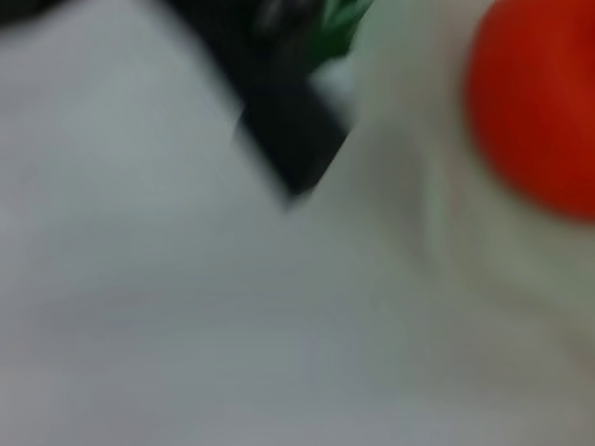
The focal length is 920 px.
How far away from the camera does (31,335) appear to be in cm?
27.1

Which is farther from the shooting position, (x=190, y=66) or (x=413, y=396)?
(x=190, y=66)

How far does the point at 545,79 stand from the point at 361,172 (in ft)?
0.22

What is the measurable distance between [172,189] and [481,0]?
0.13 meters

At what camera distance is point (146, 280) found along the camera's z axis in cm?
28.6

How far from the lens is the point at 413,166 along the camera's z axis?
0.32m

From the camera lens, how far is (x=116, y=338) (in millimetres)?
274

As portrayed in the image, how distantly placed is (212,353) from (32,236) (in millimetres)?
69

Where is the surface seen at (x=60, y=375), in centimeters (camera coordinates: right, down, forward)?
(-6.8, 4.4, 26.6)

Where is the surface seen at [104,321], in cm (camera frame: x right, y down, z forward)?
(-5.8, 3.0, 27.6)

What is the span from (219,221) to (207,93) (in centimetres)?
5.4

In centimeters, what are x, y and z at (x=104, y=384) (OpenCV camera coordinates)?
(-5.5, 4.6, 26.6)

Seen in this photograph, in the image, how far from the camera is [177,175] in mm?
308

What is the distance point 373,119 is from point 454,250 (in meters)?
0.06

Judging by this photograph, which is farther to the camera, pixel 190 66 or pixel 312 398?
pixel 190 66

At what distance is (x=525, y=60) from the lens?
0.963 ft

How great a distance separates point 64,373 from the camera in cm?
26.6

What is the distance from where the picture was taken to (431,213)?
1.024ft

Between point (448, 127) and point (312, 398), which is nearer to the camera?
point (312, 398)

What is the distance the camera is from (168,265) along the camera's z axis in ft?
0.95
